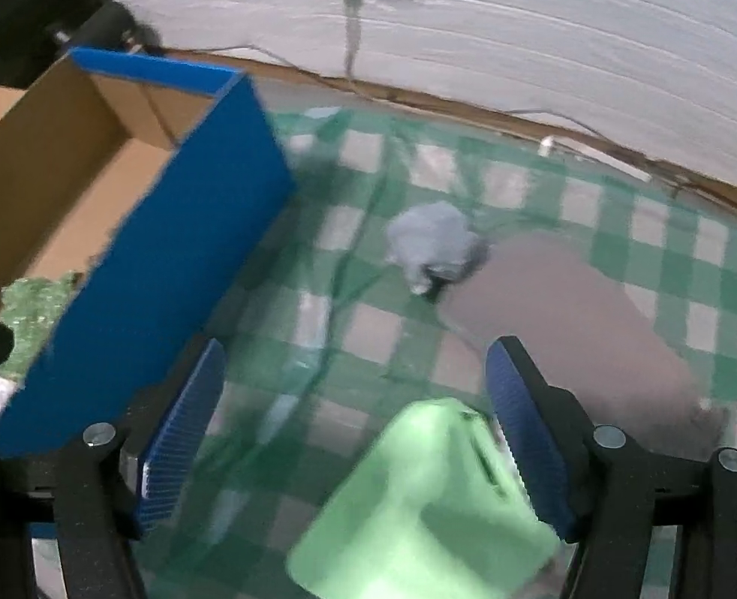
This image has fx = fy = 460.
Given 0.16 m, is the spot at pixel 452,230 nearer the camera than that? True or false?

False

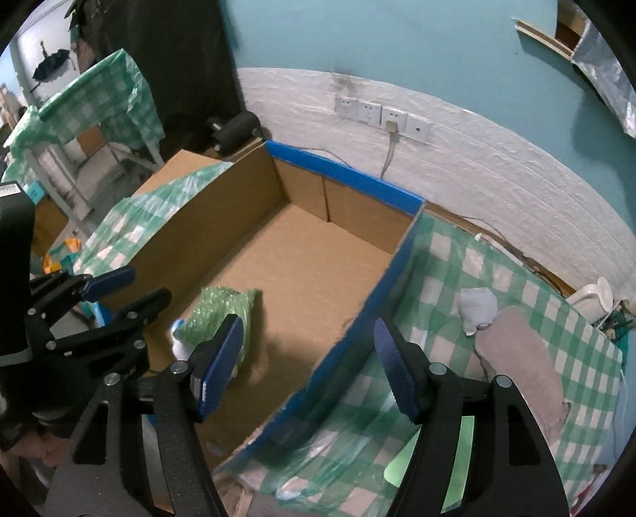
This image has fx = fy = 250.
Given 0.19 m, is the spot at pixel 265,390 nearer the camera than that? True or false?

False

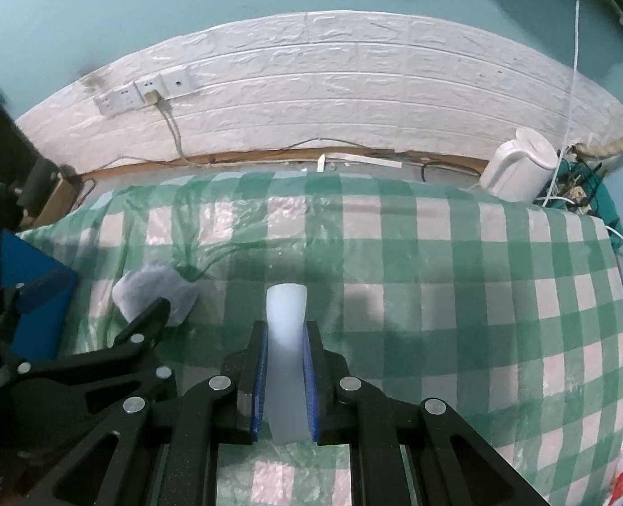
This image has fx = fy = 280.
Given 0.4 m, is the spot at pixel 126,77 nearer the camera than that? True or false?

False

